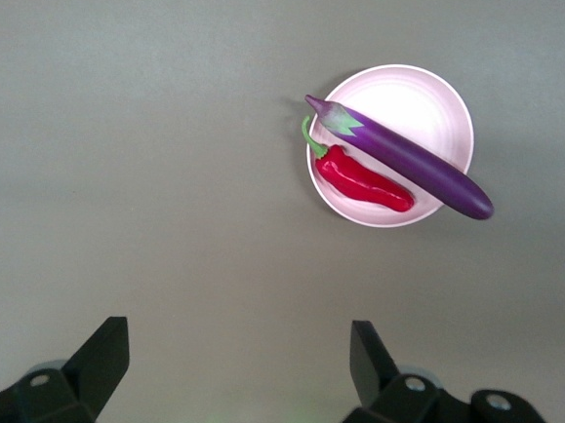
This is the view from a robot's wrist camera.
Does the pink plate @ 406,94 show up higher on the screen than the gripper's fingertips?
yes
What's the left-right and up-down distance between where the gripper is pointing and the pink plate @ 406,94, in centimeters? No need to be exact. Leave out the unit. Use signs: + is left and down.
-18, -16
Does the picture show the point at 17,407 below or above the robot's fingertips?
below
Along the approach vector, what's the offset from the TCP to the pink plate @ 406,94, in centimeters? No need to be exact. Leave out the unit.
31
